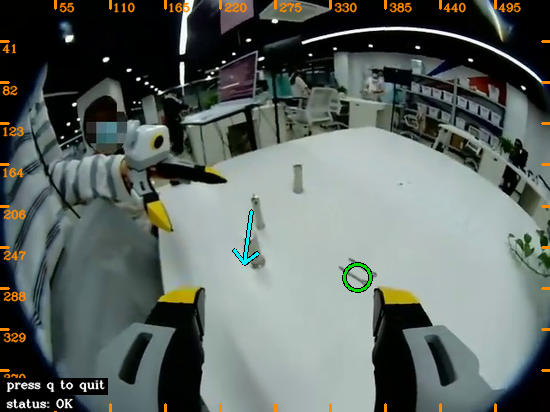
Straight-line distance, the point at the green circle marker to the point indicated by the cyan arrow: 17.5 centimeters.
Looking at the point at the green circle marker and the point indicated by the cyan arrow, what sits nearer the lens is the point at the green circle marker.
